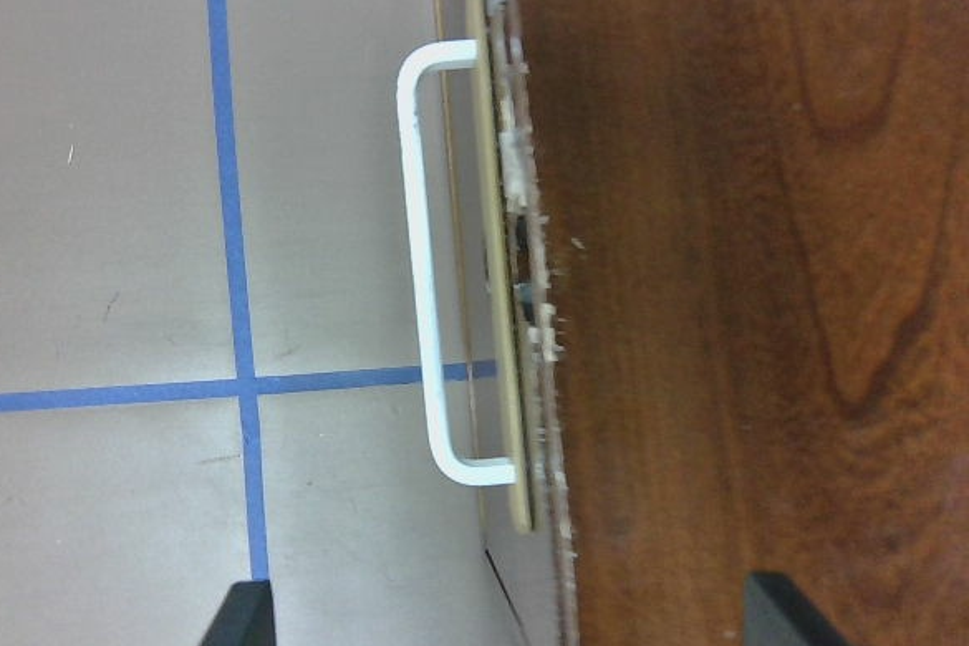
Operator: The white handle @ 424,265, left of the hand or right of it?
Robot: Left.
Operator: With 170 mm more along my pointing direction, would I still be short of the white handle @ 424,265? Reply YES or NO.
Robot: NO.
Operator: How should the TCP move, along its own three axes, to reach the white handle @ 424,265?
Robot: Left: 20 mm; up: 62 mm; forward: 135 mm.
